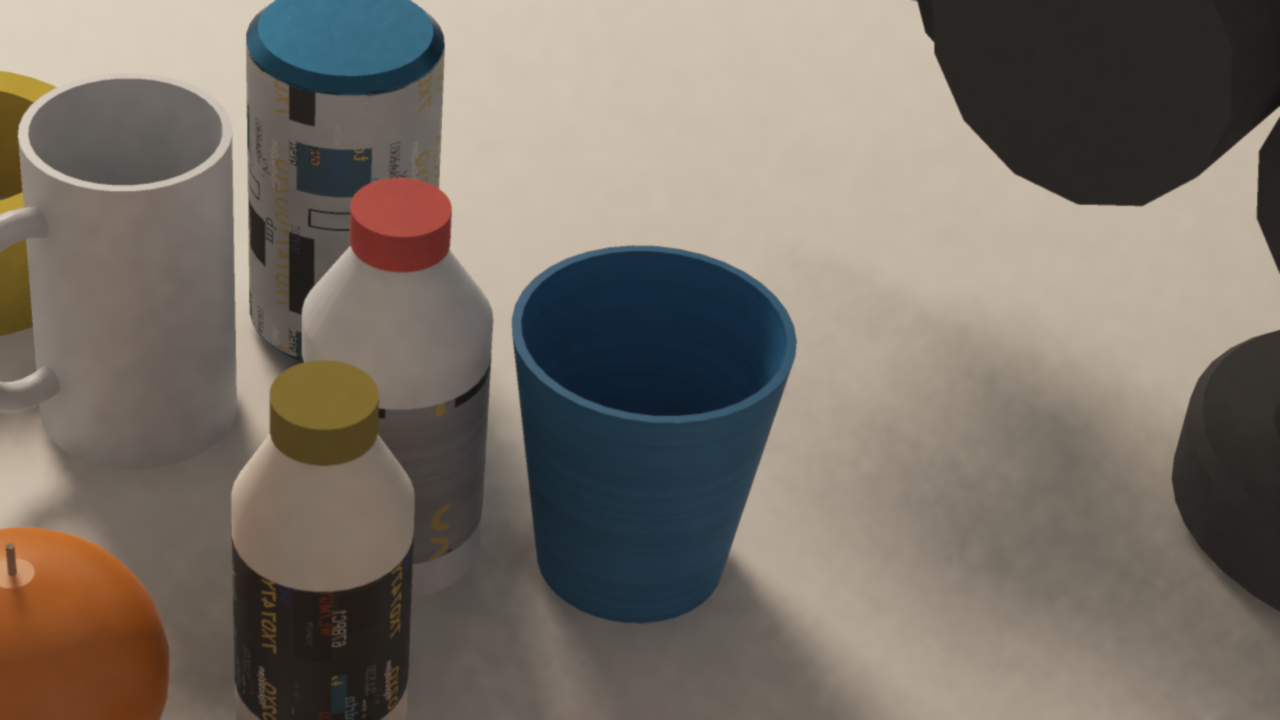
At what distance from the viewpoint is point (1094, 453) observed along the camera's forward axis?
93.1 centimetres

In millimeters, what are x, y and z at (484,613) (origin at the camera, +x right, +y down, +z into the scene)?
(-50, 81, 844)

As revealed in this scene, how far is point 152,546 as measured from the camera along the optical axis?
0.856m

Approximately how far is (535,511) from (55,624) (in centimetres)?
17.4

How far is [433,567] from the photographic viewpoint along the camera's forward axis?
0.842 metres

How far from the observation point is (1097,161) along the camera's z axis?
0.807 m

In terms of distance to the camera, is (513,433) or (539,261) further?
(539,261)

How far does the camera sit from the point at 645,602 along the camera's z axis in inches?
33.01

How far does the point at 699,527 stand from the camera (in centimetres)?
81.8

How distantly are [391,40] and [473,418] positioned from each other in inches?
5.56

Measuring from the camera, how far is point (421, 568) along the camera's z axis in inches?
33.05

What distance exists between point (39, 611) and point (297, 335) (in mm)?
218

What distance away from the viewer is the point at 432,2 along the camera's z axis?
1131 mm

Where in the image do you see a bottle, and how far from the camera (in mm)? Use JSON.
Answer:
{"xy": [415, 360], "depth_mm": 788}

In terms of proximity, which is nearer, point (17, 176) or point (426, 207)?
point (426, 207)

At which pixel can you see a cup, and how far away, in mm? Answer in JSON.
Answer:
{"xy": [641, 477], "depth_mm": 794}

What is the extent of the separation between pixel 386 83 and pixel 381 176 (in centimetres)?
3.6

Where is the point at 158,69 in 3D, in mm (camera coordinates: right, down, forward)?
(-195, -118, 1073)

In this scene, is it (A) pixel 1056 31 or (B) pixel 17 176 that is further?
(B) pixel 17 176
